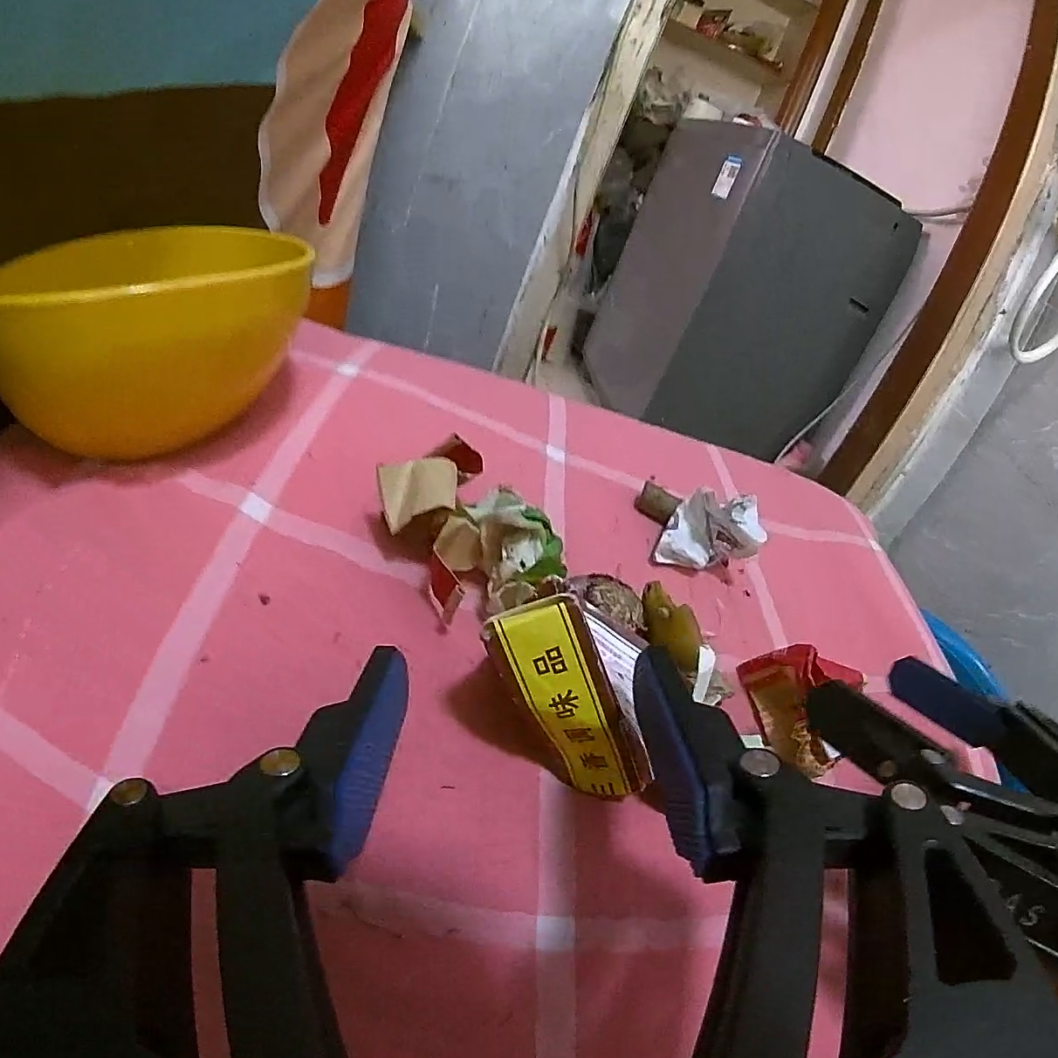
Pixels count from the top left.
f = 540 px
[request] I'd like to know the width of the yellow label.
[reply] Around 15 millimetres.
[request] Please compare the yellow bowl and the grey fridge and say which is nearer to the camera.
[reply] The yellow bowl.
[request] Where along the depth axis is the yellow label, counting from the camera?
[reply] Around 114 millimetres.
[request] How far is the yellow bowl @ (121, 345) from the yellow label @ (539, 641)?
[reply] Around 132 millimetres.
